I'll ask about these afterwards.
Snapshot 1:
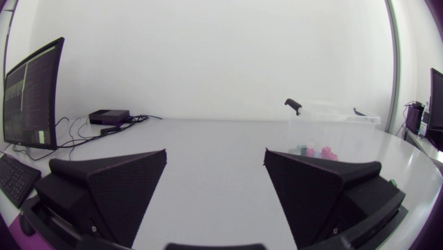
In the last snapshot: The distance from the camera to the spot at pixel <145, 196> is 3 inches.
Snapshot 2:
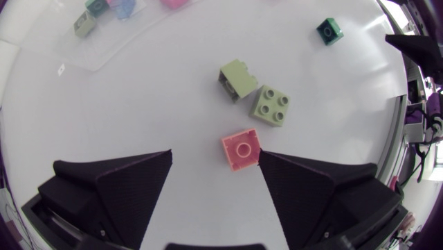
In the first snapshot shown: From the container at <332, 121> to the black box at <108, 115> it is 35 inches.
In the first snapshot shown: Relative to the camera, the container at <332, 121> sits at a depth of 11 inches.
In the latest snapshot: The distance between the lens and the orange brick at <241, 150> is 5 inches.
